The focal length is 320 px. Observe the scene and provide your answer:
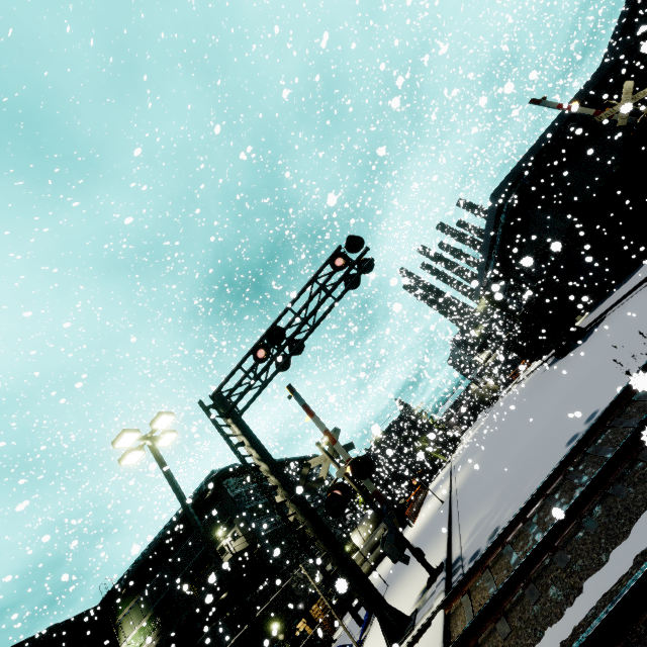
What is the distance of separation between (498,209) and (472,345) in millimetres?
53211

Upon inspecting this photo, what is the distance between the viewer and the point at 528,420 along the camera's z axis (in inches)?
686

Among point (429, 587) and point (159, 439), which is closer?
point (429, 587)

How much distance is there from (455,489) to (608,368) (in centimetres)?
1438

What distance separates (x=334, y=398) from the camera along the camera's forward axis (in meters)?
7.72

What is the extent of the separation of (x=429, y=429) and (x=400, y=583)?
193ft

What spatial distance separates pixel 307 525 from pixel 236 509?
21705 millimetres

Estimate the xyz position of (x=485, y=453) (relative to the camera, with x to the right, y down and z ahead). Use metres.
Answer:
(11.33, 9.07, 22.59)

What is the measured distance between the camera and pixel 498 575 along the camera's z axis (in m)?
6.30

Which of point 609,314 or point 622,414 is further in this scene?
point 609,314

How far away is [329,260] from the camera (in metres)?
11.7

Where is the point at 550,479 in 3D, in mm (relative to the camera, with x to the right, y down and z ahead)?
(4900, 3372, 6984)

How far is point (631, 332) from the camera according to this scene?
11.9 m

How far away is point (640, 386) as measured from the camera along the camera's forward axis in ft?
9.08

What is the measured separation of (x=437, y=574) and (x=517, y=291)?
35.3 meters

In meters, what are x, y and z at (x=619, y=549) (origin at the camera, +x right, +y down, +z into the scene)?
(3.73, 2.85, 4.09)

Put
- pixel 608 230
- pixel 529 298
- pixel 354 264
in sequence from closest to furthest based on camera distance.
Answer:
1. pixel 354 264
2. pixel 608 230
3. pixel 529 298

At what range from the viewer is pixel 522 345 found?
28219 mm

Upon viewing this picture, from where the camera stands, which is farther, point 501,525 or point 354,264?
point 354,264

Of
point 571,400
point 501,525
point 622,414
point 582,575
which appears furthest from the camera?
point 571,400

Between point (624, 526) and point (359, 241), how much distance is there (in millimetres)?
9187

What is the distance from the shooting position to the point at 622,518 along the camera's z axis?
14.5 ft

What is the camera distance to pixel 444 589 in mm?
7785
